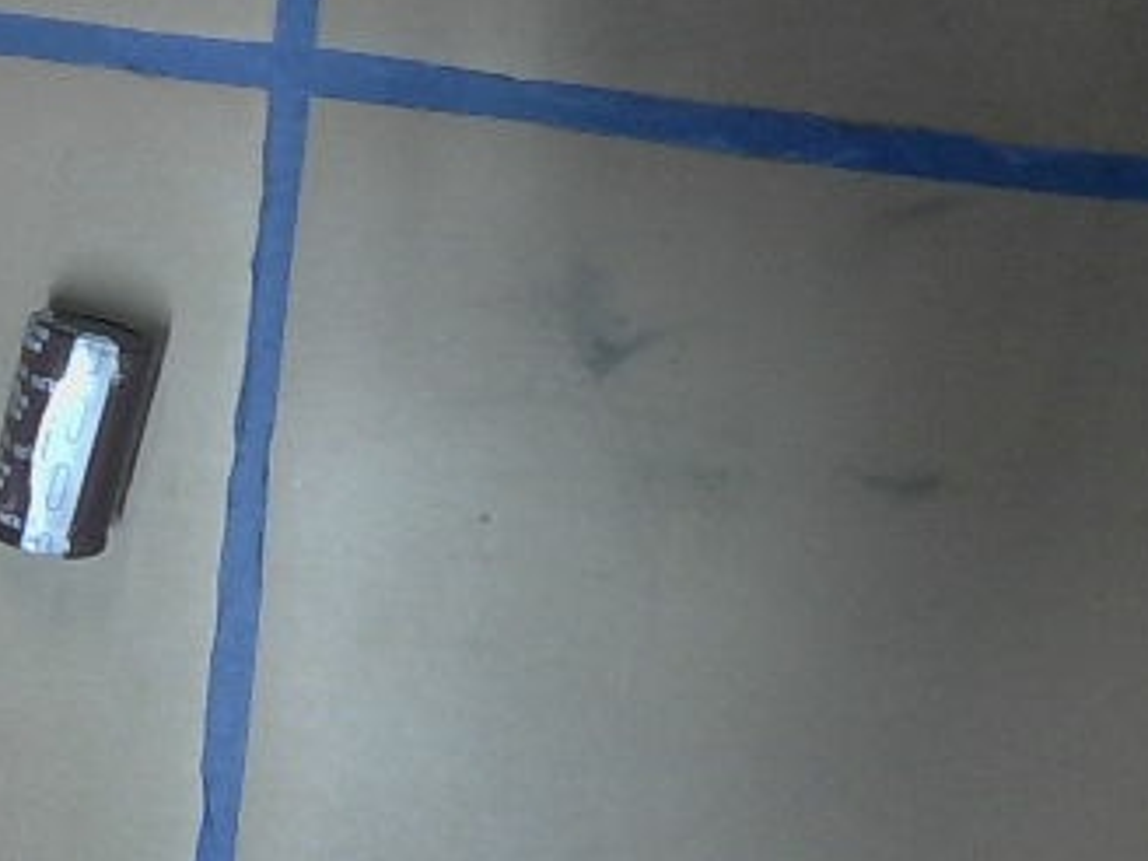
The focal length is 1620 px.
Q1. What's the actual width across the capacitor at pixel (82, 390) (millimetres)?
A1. 30 millimetres

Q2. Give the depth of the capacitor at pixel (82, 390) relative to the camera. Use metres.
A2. 0.356 metres

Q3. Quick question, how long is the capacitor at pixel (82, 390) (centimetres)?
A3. 5.4 centimetres

